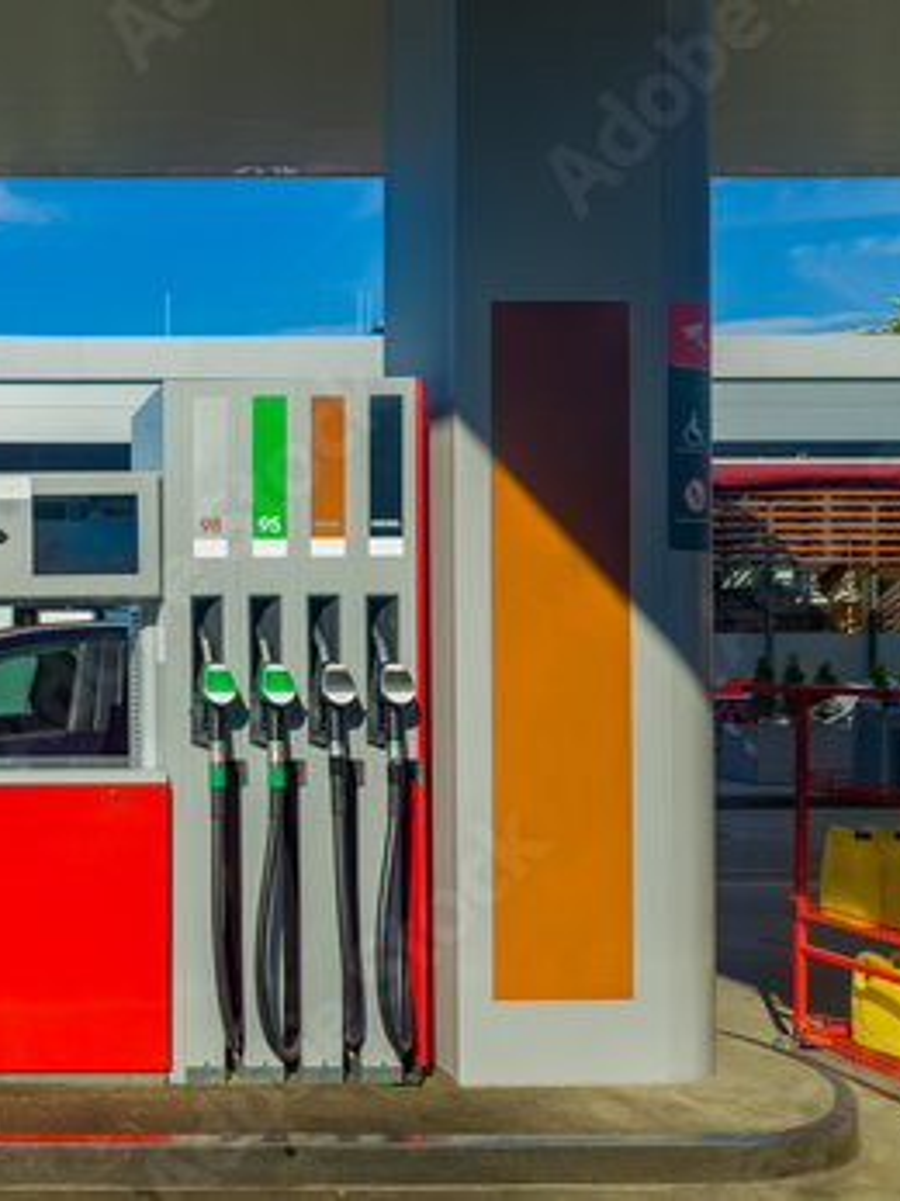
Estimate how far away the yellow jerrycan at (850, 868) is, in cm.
570.7
